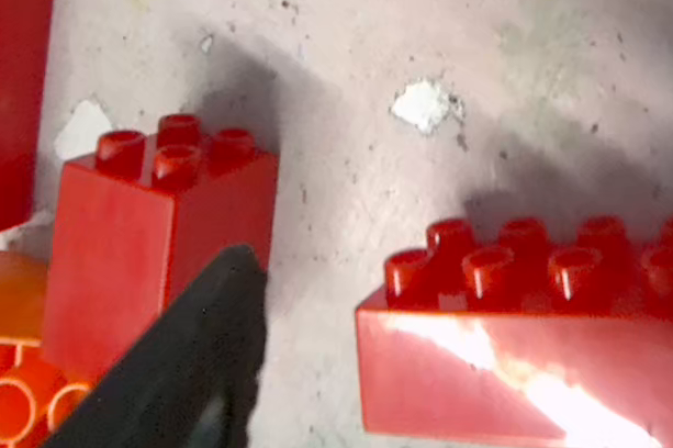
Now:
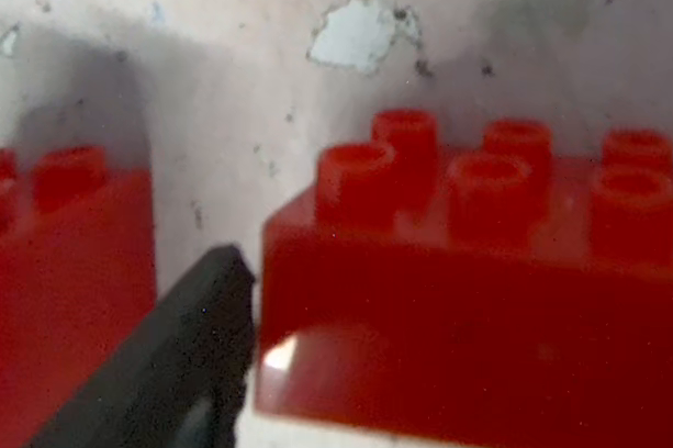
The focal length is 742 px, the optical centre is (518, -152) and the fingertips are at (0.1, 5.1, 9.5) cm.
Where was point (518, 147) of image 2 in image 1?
[516, 239]
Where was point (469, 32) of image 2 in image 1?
[495, 125]
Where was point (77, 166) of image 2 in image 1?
[236, 144]
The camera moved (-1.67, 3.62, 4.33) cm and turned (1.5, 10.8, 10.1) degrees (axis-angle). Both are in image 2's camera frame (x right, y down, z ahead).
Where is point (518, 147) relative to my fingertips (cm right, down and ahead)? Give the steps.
Same point in image 1: (516, 239)
Lens distortion: small, but non-square pixels can throw off triangulation
Depth: about 9.7 cm
Right of the camera: about 0.0 cm
Down from the camera: about 3.6 cm
From the fingertips = (right, down, depth) - fingertips = (0.0, 3.6, 9.7) - (0.1, 5.1, 9.5) = (-0.1, -1.5, 0.2) cm
Between the fingers? maybe
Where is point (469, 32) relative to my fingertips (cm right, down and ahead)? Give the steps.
Same point in image 1: (495, 125)
Lens distortion: small, but non-square pixels can throw off triangulation
Depth: about 11.0 cm
Right of the camera: about -0.7 cm
Down from the camera: about 2.5 cm
From the fingertips = (right, down, depth) - fingertips = (-0.7, 2.5, 11.0) - (0.1, 5.1, 9.5) = (-0.8, -2.6, 1.5) cm
Between the fingers? no
